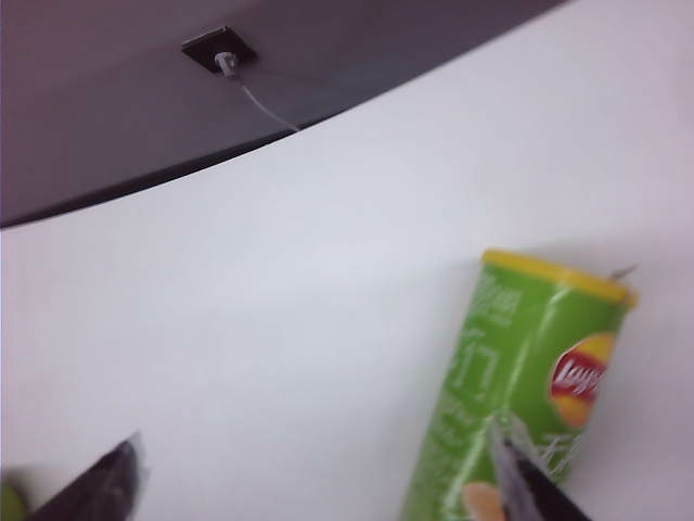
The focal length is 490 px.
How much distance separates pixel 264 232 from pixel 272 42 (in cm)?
56.8

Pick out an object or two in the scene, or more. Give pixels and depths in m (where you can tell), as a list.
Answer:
- thin cable (257, 102)
- can (521, 391): 0.214 m

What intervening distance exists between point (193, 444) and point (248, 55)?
676 mm

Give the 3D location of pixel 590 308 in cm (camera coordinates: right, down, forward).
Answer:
(10.0, 2.1, 20.9)

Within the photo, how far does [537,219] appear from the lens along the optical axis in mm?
288

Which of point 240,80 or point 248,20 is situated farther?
point 240,80

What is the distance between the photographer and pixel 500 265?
0.229 metres

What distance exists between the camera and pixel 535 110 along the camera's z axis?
297 mm

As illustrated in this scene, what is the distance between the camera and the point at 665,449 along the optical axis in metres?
0.250

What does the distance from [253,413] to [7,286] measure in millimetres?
274

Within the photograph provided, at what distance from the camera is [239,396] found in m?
0.342

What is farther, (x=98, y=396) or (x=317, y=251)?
(x=98, y=396)

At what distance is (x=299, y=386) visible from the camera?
32.6cm

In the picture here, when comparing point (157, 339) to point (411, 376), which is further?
point (157, 339)

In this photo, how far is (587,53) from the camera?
0.956ft

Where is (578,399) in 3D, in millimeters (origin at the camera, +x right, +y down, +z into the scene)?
(97, 61, 214)

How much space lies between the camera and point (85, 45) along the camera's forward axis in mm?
750

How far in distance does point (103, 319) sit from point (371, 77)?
2.339 feet
